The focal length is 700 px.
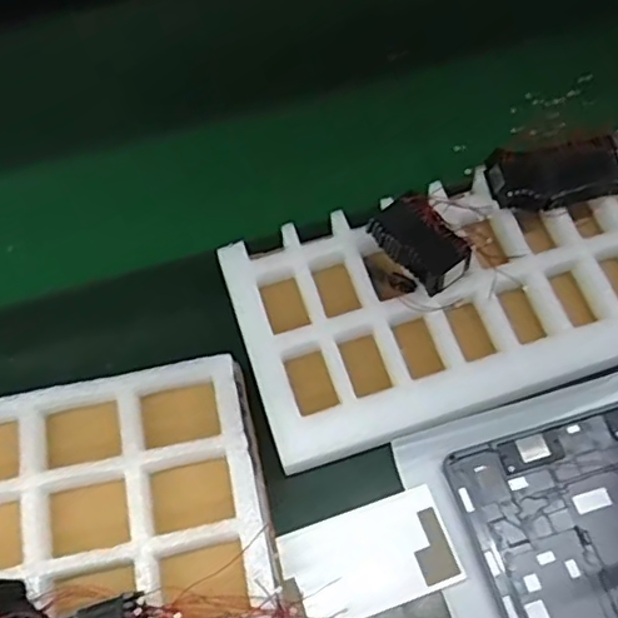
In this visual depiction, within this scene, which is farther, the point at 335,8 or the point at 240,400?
the point at 335,8

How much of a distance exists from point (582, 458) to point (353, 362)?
5.86 inches

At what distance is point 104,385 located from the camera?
16.34 inches

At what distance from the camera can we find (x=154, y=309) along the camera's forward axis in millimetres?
464

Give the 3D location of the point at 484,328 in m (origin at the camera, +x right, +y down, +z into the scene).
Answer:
(0.112, 0.013, 0.446)

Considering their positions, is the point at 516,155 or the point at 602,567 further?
the point at 516,155

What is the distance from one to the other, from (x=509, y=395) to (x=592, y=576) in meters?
0.11

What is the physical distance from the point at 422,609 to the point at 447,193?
0.26 m

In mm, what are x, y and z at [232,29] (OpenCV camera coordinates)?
(-70, -255, 659)

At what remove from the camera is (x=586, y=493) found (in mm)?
399

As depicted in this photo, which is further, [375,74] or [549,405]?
[375,74]

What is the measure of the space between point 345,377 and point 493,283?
0.11m

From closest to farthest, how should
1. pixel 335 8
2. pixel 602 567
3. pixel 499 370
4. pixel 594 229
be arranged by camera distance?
pixel 602 567, pixel 499 370, pixel 594 229, pixel 335 8

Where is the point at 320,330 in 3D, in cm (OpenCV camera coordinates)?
(0.7, 1.4, 43.3)

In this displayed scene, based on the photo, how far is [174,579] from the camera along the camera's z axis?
0.37m

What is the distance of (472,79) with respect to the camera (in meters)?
0.53

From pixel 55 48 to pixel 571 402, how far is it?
593 millimetres

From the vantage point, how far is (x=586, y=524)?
39.0 cm

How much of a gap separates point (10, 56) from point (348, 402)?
0.54 metres

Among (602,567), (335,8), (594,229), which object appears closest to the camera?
(602,567)

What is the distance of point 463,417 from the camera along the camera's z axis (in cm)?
41.4

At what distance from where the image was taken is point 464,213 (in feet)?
1.46

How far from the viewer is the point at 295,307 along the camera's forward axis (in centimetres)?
46.3
